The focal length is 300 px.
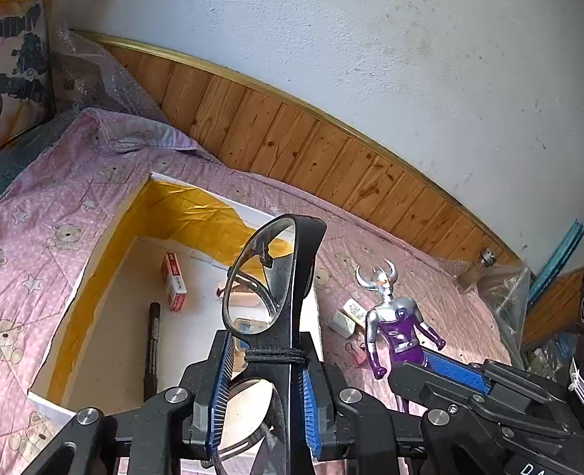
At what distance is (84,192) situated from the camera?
0.402 m

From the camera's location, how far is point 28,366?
0.625 ft

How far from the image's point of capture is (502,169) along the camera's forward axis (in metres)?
0.758

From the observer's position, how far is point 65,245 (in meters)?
0.326

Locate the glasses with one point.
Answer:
(292,302)

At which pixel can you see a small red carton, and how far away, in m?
(174, 288), 0.335 m

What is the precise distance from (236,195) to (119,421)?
1.942 ft

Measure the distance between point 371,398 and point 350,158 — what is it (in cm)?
72.4

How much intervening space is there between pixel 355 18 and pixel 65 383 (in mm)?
813

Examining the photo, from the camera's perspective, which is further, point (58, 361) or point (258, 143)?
point (258, 143)

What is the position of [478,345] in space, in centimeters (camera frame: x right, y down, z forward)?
(56.5, 30.2, 71.1)

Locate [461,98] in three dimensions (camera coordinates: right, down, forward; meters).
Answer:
(0.465, -0.381, 0.639)

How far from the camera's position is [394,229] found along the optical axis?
87.7cm

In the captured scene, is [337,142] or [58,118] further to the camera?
[337,142]

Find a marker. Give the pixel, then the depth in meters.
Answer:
(153, 345), 0.288 meters

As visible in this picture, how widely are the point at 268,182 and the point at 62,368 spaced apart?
647 mm

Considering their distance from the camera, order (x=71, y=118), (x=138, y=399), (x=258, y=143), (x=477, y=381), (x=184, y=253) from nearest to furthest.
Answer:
(x=477, y=381) < (x=138, y=399) < (x=184, y=253) < (x=71, y=118) < (x=258, y=143)

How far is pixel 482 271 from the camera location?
0.886 metres

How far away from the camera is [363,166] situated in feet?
2.484

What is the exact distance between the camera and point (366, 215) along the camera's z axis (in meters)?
0.846
